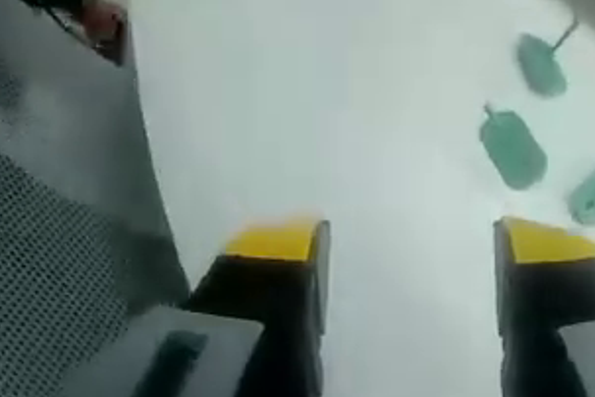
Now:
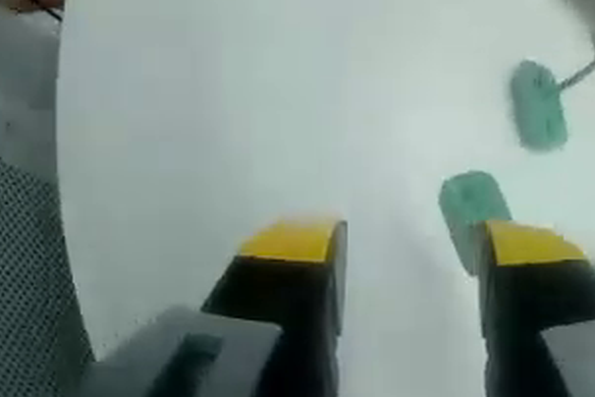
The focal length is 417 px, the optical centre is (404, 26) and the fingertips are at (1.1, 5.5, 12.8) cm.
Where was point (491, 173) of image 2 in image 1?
[517, 113]
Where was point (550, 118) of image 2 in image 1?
[551, 73]
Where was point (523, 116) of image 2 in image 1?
[529, 73]
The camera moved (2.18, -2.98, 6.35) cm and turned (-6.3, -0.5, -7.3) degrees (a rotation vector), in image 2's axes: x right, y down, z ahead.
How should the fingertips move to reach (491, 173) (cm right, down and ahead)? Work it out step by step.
Match in image 1: (517, 113)
Lens distortion: small
Without the rotation = (517, 113) rotated by (6.3, 0.5, 7.3) degrees = (510, 80)
Shift in y = 80 - 173 = -93 px
Pixels from centre = 80 - 26 = 54 px
Depth = (focal length * move down - pixels from centre * move ahead) / shift = (417 * (-2.98) - 54 * 6.35) / (-93) = (-1242.66 - 342.9) / (-93) = -1585.56 / (-93) = 17.0 cm
Right of the camera ~ 3.8 cm
Down from the camera ~ 6.4 cm
Offset = (right, down, depth) - fingertips = (3.8, 6.4, 17.0) - (1.1, 5.5, 12.8) = (2.7, 0.9, 4.2) cm
If I closed now, would that point be between the fingertips? no
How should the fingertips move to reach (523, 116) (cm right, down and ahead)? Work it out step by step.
Match in image 1: (529, 73)
Lens distortion: small
Without the rotation = (529, 73) rotated by (6.3, 0.5, 7.3) degrees = (528, 43)
Shift in y = 43 - 116 = -73 px
Pixels from centre = 43 - 26 = 17 px
Depth = (focal length * move down - pixels from centre * move ahead) / shift = (417 * (-2.98) - 17 * 6.35) / (-73) = (-1242.66 - 107.95) / (-73) = -1350.61 / (-73) = 18.5 cm
Right of the camera ~ 5.5 cm
Down from the camera ~ 4.2 cm
Offset = (right, down, depth) - fingertips = (5.5, 4.2, 18.5) - (1.1, 5.5, 12.8) = (4.4, -1.3, 5.7) cm
If I closed now, would that point be between the fingertips? no
